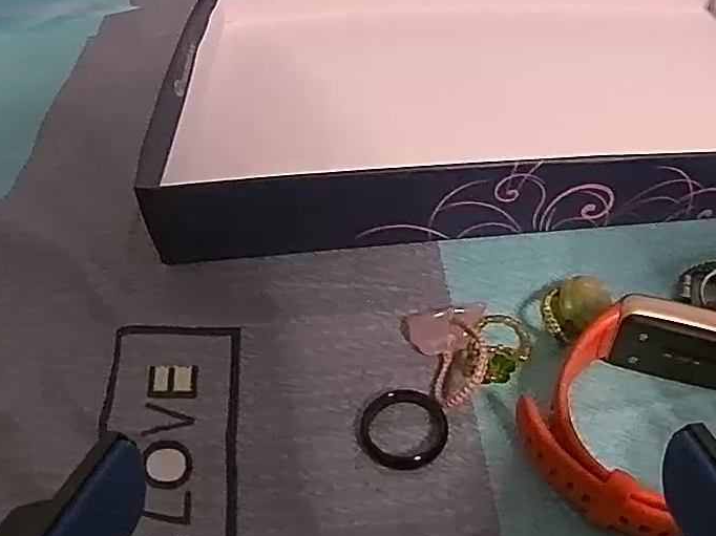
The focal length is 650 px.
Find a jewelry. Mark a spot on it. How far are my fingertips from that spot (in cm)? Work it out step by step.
Where the fingertips would meet: pixel (400, 420), depth ≈ 13.1 cm
Jewelry: pixel (382, 402), depth ≈ 16.6 cm
Ahead = object depth − fingertip depth = 16.6 − 13.1 = 3.5 cm
Right of the fingertips ≈ -0.5 cm
Down from the fingertips ≈ 0.4 cm
Distance = √(ahead² + right² + down²) = √(3.5² + (-0.5)² + 0.4²) = 3.6 cm
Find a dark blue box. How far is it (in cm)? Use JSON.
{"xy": [294, 213], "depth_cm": 18.9}
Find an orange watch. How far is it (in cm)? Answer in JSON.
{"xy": [691, 345], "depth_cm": 15.8}
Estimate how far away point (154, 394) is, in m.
0.167
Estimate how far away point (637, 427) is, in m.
0.159
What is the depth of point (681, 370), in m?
0.165
